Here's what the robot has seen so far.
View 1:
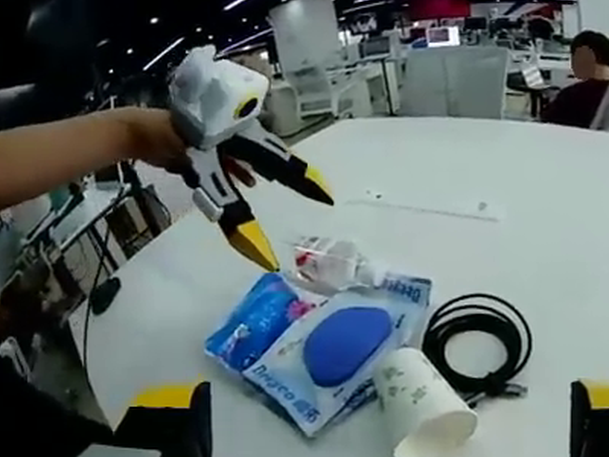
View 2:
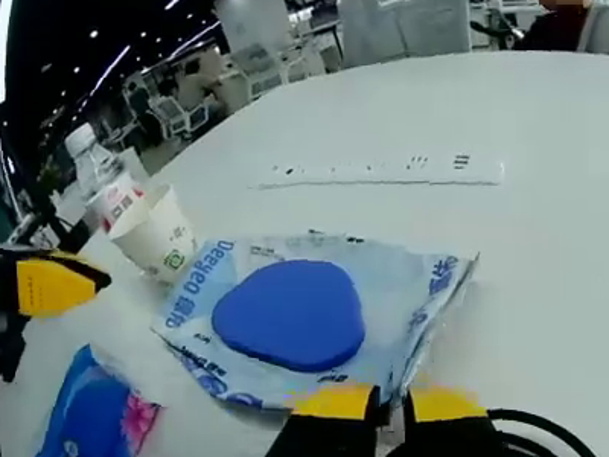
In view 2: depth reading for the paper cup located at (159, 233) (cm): 24.6
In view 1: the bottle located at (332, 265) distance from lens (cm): 41.3
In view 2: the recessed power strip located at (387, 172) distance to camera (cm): 31.6
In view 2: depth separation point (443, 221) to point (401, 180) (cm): 6.6
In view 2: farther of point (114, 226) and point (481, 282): point (114, 226)
